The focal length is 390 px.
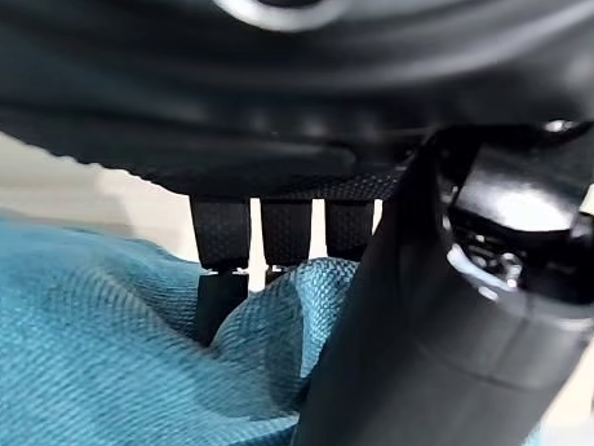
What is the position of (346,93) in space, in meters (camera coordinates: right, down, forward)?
(0.007, -0.019, 0.057)

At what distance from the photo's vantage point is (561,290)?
2.23 inches

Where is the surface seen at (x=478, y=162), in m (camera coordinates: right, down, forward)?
(0.029, -0.010, 0.060)

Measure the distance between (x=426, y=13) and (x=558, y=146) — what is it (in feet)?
0.106

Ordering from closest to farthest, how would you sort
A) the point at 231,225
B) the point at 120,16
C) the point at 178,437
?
the point at 120,16 < the point at 178,437 < the point at 231,225

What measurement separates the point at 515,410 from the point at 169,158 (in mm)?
71

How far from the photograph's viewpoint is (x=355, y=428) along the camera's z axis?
0.242 ft

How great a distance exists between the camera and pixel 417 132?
6.2cm

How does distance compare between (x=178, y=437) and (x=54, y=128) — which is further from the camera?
(x=178, y=437)

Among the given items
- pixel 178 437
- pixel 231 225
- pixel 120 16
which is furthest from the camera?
pixel 231 225

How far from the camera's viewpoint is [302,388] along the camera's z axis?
0.084 meters

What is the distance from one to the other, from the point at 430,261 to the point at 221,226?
75 millimetres

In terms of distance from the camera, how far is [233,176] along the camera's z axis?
83 mm

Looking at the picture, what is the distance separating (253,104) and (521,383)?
60 mm

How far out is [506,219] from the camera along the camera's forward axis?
2.45 inches

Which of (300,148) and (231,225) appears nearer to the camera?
(300,148)

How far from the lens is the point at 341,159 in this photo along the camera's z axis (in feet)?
0.234

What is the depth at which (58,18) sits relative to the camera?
5.2 centimetres

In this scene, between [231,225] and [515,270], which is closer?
[515,270]

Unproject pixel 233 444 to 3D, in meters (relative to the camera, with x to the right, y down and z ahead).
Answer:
(-0.013, 0.047, 0.084)

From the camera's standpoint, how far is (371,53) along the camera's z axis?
0.052 metres

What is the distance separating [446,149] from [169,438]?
0.078m
